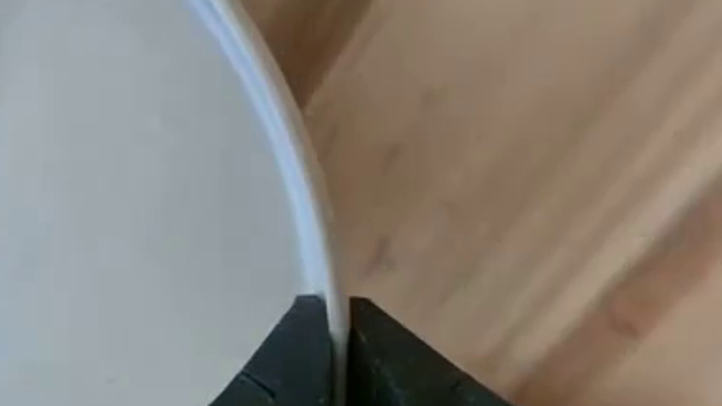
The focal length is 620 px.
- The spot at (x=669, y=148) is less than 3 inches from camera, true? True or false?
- false
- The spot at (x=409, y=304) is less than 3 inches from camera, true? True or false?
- false
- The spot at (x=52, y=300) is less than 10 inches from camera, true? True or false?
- true
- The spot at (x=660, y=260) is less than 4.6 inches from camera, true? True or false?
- false
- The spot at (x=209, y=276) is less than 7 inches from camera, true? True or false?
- true
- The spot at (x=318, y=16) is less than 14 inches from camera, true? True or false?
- true
